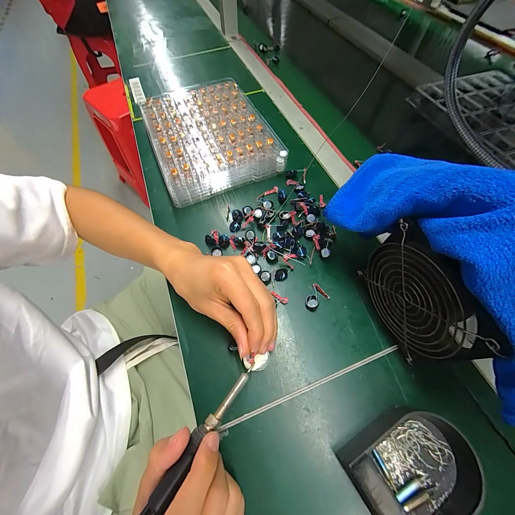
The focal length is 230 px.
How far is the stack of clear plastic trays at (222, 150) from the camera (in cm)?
42.1
